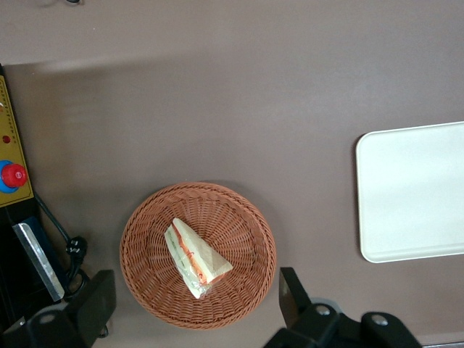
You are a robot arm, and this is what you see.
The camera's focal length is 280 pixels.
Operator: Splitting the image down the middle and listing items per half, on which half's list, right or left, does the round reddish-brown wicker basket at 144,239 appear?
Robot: Left
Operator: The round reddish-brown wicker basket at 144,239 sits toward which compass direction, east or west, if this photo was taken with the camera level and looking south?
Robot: East
